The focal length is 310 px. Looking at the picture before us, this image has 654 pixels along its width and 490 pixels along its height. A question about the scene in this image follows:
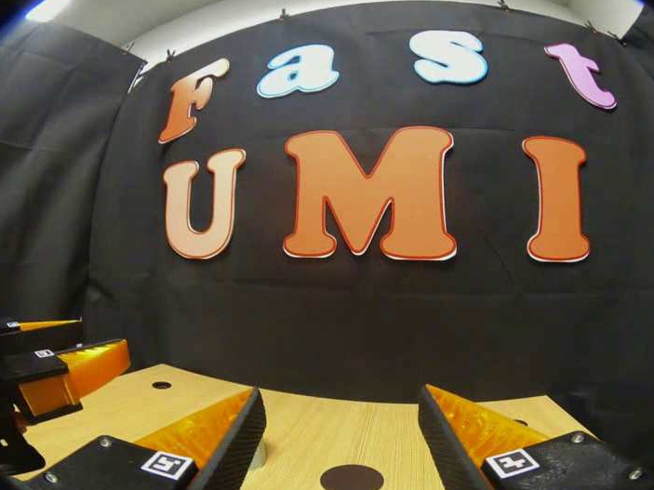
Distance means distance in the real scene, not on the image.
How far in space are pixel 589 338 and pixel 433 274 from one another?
411mm

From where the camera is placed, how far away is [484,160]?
504mm

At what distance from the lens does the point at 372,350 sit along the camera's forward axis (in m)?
0.591

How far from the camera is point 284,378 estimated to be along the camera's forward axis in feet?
2.176

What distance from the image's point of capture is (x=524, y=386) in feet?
1.569

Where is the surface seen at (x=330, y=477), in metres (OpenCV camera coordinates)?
(0.000, 0.385, 0.309)

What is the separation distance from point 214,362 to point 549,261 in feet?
2.831

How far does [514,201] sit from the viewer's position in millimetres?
482

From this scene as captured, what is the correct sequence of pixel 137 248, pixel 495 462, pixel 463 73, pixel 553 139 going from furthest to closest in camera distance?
1. pixel 137 248
2. pixel 463 73
3. pixel 553 139
4. pixel 495 462

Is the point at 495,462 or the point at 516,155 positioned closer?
the point at 495,462

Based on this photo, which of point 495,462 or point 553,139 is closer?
point 495,462

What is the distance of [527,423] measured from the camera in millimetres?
377

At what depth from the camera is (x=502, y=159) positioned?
1.612 feet

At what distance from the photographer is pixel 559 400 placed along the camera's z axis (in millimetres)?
436

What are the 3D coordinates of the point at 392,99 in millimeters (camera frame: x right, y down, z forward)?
(139, -368, 578)

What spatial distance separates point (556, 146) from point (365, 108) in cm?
42.8

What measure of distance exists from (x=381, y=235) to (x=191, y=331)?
1.973 feet

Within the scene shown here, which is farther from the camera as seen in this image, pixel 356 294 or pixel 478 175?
pixel 356 294

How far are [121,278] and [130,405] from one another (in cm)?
47.1

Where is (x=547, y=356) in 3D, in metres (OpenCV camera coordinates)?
(0.467, 0.260, 0.459)

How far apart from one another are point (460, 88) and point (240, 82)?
60.2cm

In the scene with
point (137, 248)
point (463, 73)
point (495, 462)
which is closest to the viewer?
point (495, 462)

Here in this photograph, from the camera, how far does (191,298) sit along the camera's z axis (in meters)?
0.746
